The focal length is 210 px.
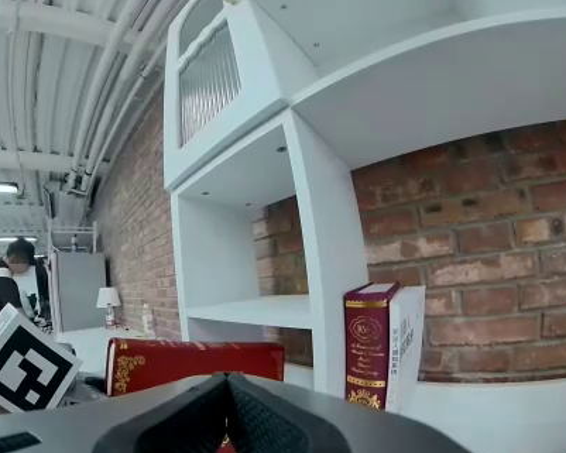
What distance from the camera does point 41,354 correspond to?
6.8 centimetres

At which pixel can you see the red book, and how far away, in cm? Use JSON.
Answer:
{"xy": [181, 363], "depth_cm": 17.1}

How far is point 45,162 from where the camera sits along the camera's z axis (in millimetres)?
1650

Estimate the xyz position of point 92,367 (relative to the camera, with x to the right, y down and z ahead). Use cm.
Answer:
(-77.1, 57.2, 52.4)

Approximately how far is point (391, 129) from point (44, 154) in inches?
136.01

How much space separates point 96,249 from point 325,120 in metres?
3.047

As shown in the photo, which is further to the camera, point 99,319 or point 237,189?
point 99,319

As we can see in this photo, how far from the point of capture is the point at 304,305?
32.0 centimetres

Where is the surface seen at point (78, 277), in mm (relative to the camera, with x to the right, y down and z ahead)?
(-1931, 415, 1394)

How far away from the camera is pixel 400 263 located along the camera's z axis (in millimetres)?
446

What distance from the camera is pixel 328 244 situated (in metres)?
0.249

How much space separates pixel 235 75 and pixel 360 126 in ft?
0.682

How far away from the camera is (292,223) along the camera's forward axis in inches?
23.74

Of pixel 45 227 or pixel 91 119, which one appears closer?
pixel 91 119

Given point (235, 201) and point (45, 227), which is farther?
point (45, 227)

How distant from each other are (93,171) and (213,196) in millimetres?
2475

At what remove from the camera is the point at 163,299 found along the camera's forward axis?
0.998 m

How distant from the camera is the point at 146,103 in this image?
1464 mm
